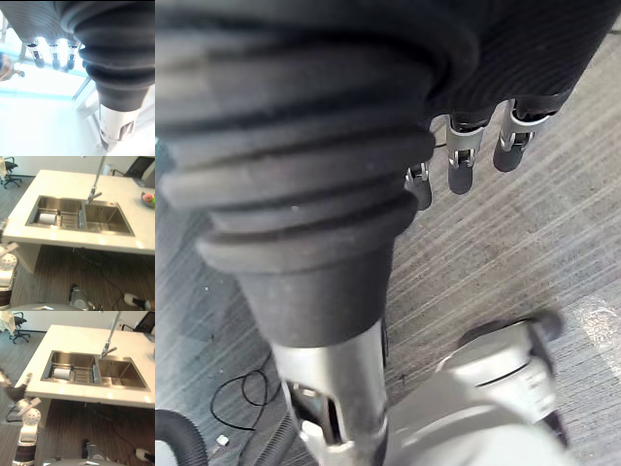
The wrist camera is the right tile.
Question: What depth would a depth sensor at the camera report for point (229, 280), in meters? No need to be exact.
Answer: ~0.98 m

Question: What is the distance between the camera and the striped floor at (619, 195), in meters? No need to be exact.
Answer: ~0.52 m

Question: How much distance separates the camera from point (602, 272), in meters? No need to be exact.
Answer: ~0.51 m

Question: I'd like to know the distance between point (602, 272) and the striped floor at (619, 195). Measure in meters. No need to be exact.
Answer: ~0.14 m

